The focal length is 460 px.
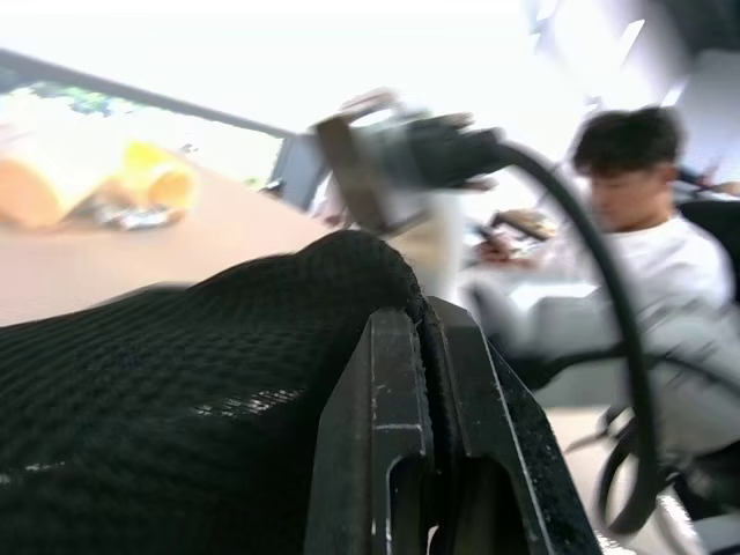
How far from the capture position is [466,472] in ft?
0.187

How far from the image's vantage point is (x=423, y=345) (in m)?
0.079

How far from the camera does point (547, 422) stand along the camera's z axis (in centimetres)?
6.5

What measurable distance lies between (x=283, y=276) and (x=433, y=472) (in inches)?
2.87

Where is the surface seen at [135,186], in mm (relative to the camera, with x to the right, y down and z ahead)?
(-218, -86, 420)

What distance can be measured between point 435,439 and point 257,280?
0.076 meters

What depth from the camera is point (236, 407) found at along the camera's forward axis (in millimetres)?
90

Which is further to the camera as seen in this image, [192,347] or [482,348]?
[192,347]

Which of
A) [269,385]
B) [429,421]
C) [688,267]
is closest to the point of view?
[429,421]

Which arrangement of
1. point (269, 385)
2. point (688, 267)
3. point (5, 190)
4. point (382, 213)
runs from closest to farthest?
point (269, 385) < point (382, 213) < point (5, 190) < point (688, 267)

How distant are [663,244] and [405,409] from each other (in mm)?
1019

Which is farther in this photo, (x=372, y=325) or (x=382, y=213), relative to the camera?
(x=382, y=213)

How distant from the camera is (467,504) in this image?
5.8 centimetres

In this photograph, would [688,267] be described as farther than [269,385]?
Yes

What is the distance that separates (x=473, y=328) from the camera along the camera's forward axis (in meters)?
0.078

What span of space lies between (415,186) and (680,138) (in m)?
0.998

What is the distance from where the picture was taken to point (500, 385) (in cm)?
6.7

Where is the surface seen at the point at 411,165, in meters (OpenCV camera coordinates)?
(0.012, -0.032, 0.131)

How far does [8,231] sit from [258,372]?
340mm

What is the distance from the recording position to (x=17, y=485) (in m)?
0.101

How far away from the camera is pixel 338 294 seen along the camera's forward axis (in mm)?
109

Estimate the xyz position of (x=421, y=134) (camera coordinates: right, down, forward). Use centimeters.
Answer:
(1.5, -4.2, 13.1)

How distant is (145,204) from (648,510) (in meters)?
0.442
